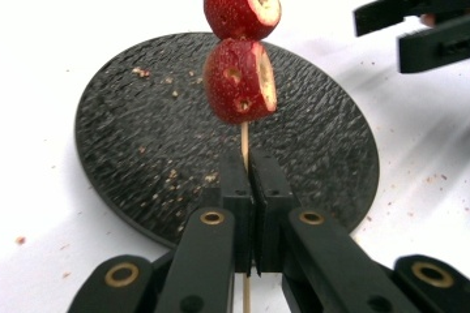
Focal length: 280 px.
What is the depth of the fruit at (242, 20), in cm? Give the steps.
True span: about 2.5 cm
Opposite edges: (208, 20), (280, 20)
Span in the image = 280 - 208 = 72 px
Distance = focal length * true span / span in the image = 280 * 2.5 / 72 = 9.7 cm
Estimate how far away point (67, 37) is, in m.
0.260
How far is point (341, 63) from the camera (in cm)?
30.9
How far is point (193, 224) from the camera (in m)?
0.069
